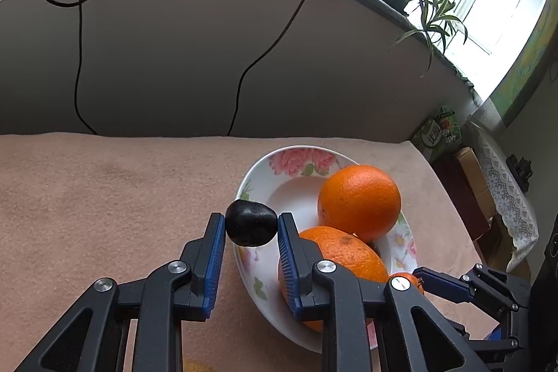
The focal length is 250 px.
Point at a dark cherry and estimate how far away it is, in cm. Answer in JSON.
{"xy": [250, 223], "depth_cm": 11.5}
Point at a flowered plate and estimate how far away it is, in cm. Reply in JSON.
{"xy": [256, 179], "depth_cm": 18.1}
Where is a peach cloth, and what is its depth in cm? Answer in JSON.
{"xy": [76, 203], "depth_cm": 14.2}
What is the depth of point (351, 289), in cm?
6.6
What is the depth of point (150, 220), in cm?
15.9
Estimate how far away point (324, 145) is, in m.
0.293
